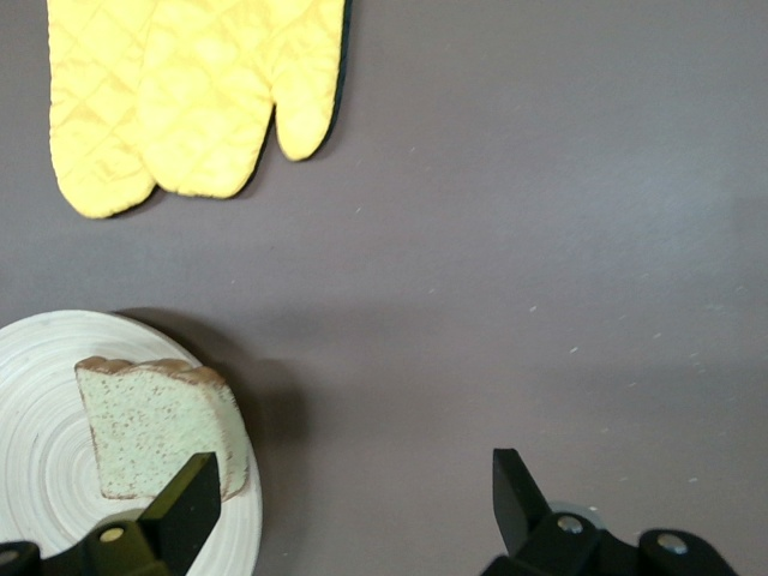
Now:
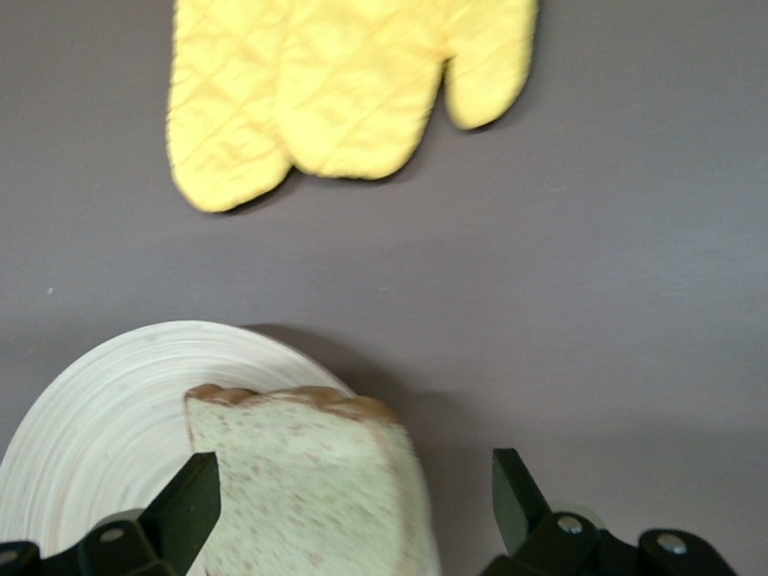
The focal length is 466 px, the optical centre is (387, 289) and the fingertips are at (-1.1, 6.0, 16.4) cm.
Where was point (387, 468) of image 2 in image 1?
[214, 415]
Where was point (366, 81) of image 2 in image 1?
[211, 119]
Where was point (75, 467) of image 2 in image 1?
out of view
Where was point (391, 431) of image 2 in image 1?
[216, 390]
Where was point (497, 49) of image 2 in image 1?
[311, 99]
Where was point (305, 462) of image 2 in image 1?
[163, 413]
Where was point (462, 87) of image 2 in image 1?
[285, 127]
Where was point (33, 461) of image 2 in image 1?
out of view
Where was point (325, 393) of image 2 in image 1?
[176, 364]
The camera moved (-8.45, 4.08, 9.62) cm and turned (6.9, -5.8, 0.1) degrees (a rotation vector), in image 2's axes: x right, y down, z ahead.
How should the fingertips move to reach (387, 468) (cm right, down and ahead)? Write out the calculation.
Match in image 1: (214, 415)
Lens distortion: small
Without the rotation = (214, 415) rotated by (-6.9, 5.8, -0.1) degrees = (260, 473)
Shift in x = 260 - 387 = -127 px
Pixels from centre = 260 - 387 = -127 px
Depth = (focal length * move right - pixels from centre * move ahead) / shift = (466 * (-8.45) - (-127) * 9.62) / (-127) = (-3937.7 - (-1221.74)) / (-127) = -2715.96 / (-127) = 21.4 cm
Right of the camera = (x - centre x) * depth / focal length = (387 - 387) * 21.4 / 466 = 0.0 cm
Down from the camera = (y - centre y) * depth / focal length = (468 - 289) * 21.4 / 466 = 8.2 cm
From the fingertips = (right, down, depth) - fingertips = (0.0, 8.2, 21.4) - (-1.1, 6.0, 16.4) = (1.1, 2.2, 5.0) cm
Is that point where the fingertips would close? no
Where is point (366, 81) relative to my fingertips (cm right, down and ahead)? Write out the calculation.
Match in image 1: (211, 119)
Lens distortion: small
Without the rotation = (211, 119) rotated by (-6.9, 5.8, -0.1) degrees = (268, 185)
Shift in y = 185 - 81 = 104 px
Pixels from centre = 185 - 289 = -104 px
Depth = (focal length * move down - pixels from centre * move ahead) / shift = (466 * 4.08 - (-104) * 9.62) / 104 = (1901.28 - (-1000.48)) / 104 = 2901.76 / 104 = 27.9 cm
Right of the camera ~ -1.2 cm
Down from the camera ~ -12.6 cm
From the fingertips = (right, down, depth) - fingertips = (-1.2, -12.6, 27.9) - (-1.1, 6.0, 16.4) = (-0.1, -18.6, 11.5) cm
Is that point where the fingertips would close? no
